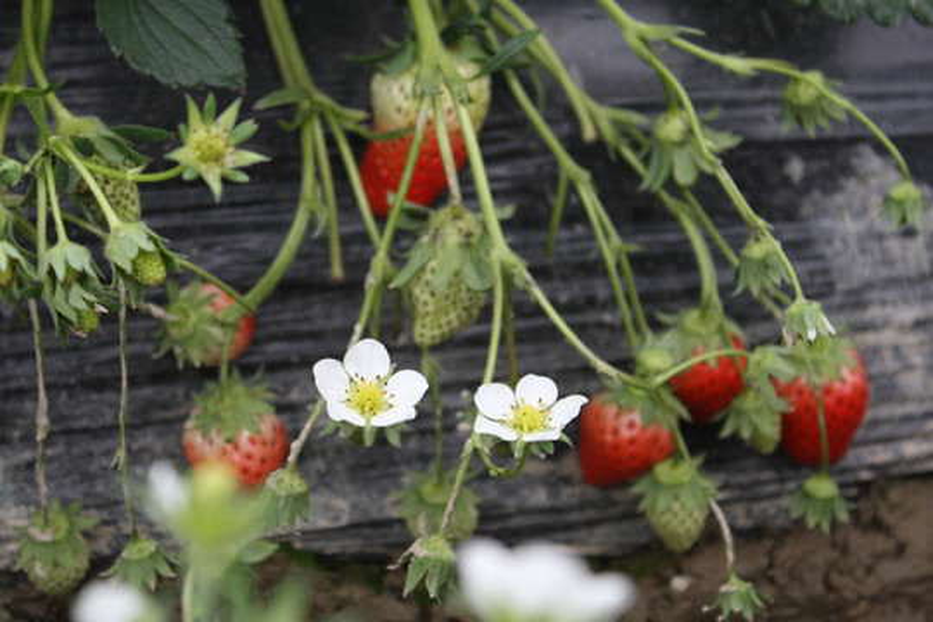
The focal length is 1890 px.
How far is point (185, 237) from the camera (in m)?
0.549
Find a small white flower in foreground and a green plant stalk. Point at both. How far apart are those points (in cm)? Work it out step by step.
Small white flower in foreground: at (368, 387), depth ≈ 42.8 cm
Green plant stalk: at (517, 265), depth ≈ 44.6 cm
Gap across the image ≈ 4.4 cm
Depth gap = 44.6 - 42.8 = 1.8 cm
Distance = sqrt(gap across the image^2 + depth gap^2) = sqrt(4.4^2 + 1.8^2) = 4.8 cm
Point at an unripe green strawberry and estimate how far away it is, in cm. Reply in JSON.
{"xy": [56, 548], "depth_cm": 50.1}
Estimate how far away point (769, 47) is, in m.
0.587
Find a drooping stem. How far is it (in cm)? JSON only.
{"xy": [123, 410], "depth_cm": 45.1}
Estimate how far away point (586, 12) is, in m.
0.582
